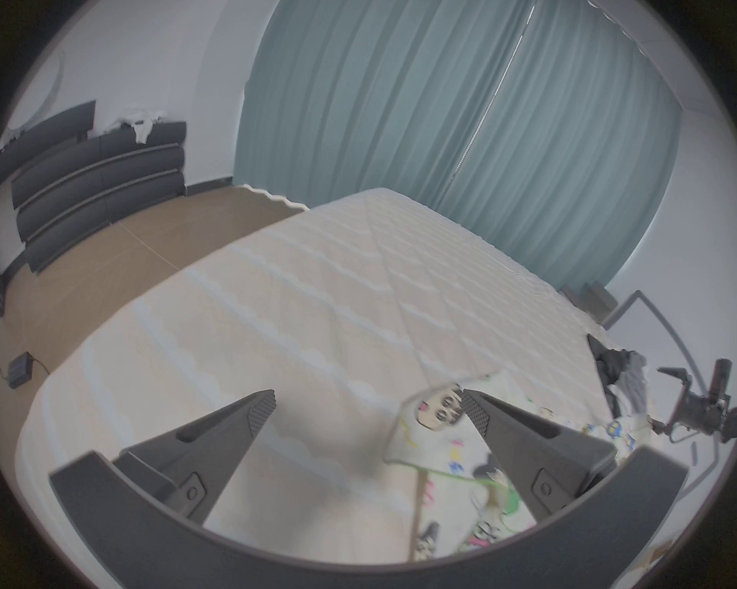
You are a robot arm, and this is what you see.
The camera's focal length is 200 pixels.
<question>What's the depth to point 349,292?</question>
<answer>Point 349,292 sits about 26.7 cm away.</answer>
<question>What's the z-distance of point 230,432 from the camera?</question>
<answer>About 5.5 cm.</answer>
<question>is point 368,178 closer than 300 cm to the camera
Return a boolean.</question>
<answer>True</answer>
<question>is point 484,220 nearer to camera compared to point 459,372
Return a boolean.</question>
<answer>False</answer>
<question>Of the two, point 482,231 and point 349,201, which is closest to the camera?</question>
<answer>That's point 349,201.</answer>
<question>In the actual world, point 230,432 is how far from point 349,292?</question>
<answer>About 22.0 cm, straight-line.</answer>
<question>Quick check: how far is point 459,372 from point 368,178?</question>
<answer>~131.7 cm</answer>
